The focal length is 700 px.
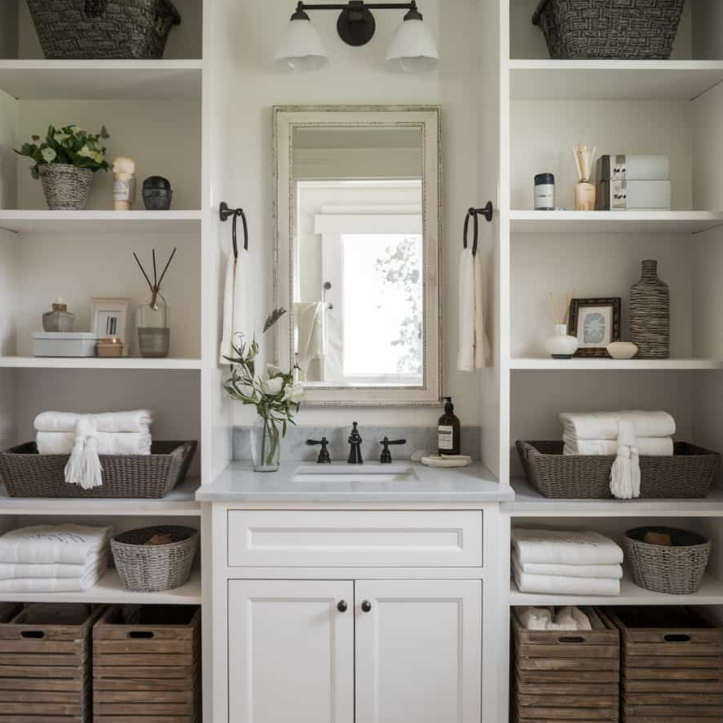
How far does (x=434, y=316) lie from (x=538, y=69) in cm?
86

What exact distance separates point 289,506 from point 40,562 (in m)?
0.80

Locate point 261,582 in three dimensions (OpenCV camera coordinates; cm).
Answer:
(-29, 64, 205)

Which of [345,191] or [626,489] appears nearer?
[626,489]

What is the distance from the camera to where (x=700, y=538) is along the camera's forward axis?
7.60 ft

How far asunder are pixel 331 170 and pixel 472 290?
0.68 meters

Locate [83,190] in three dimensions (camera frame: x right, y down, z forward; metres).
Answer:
(-0.90, -0.56, 2.27)

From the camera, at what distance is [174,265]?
8.17 feet

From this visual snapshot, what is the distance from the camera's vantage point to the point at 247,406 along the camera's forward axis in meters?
2.56

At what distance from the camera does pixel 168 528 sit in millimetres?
2437

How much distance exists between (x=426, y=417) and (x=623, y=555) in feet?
2.58

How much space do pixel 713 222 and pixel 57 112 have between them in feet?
7.33

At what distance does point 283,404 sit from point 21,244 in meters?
1.11

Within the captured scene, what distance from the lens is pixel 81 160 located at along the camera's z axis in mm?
2229

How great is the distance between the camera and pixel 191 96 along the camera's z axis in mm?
2398

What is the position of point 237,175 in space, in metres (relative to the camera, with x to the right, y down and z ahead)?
(-0.44, -0.67, 2.52)

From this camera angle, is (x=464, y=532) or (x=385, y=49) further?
(x=385, y=49)

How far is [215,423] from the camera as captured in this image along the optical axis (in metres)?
2.21

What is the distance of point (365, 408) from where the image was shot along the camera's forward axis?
254 centimetres

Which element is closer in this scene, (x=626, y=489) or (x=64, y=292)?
(x=626, y=489)

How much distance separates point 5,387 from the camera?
2.41 meters
